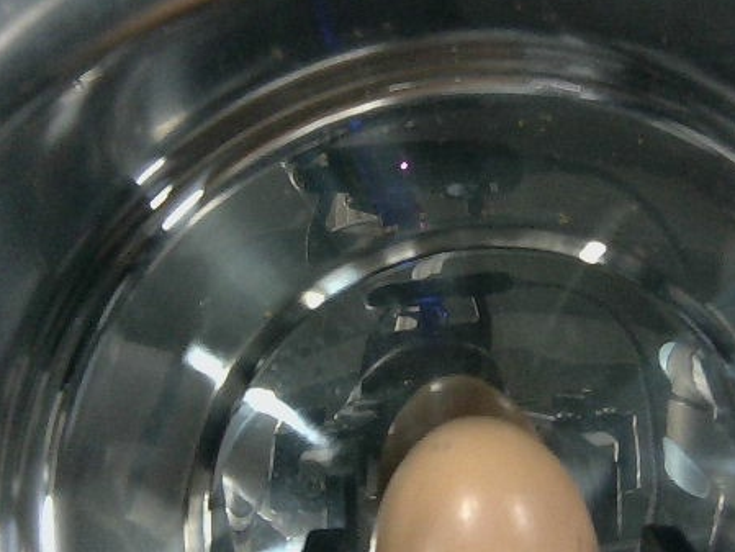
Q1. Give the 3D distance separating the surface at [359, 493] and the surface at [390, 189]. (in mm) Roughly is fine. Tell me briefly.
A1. Looks like 65 millimetres.

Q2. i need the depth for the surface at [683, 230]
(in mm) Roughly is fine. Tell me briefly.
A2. Maybe 158 millimetres.

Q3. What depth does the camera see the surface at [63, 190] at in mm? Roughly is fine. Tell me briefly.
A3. About 145 millimetres.

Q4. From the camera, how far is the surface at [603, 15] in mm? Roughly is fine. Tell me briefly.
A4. Depth: 125 millimetres.

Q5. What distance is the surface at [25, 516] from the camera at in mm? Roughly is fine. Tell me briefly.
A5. The surface at [25, 516] sits about 169 millimetres away.

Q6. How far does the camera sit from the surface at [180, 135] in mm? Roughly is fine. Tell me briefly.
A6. Roughly 153 millimetres.

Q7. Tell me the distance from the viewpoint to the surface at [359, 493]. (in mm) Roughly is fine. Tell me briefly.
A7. Looks like 159 millimetres.

